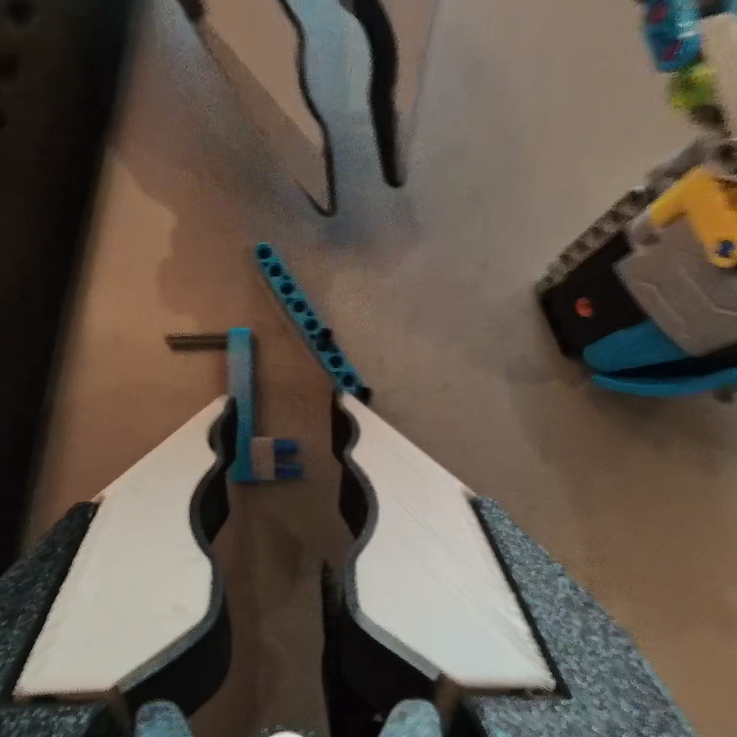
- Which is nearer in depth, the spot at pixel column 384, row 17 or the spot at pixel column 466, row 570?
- the spot at pixel column 466, row 570
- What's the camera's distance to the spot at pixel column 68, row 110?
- 17.8 cm
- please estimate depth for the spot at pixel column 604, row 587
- 17.8 cm
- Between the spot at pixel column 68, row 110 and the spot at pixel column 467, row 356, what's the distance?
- 16.9 cm
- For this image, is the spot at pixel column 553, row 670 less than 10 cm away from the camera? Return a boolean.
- true
